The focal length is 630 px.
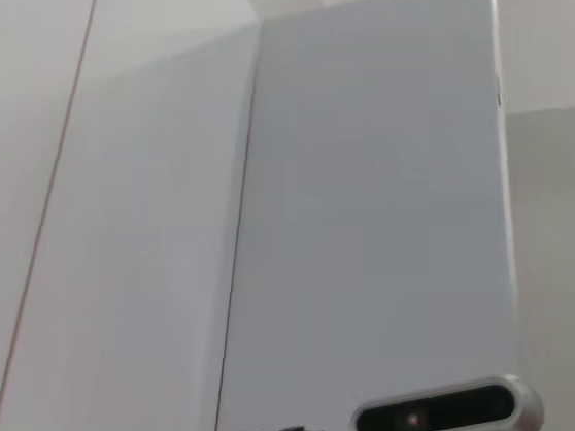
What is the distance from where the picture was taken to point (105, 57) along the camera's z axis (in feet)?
2.214

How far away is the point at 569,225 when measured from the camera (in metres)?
1.725

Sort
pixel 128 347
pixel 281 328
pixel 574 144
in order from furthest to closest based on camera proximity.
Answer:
pixel 574 144 > pixel 281 328 > pixel 128 347

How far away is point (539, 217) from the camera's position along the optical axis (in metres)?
1.766

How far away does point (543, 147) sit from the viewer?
1.852m

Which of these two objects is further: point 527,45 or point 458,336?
point 527,45

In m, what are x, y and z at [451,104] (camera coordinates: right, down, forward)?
(0.234, -0.158, 0.894)

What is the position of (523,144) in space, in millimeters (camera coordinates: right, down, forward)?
(704, -211, 1878)

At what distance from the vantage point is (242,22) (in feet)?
3.418

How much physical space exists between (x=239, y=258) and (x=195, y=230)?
11.4 cm

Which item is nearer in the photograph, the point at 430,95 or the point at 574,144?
the point at 430,95

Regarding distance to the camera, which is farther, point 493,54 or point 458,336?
point 493,54

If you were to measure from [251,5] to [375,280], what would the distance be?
0.638m

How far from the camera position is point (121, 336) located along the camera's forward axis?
65.7 cm

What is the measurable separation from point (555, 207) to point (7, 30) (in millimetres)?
1572

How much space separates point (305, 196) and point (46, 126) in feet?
1.382

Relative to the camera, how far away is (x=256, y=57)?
108.1 cm

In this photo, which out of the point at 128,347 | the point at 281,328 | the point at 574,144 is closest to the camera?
the point at 128,347

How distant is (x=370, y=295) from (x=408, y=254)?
73mm

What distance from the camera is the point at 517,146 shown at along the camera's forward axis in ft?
6.179

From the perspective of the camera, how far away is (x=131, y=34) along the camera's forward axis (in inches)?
28.57

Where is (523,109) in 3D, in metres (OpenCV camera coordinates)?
(0.722, -0.323, 1.927)

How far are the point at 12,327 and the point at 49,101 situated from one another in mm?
209
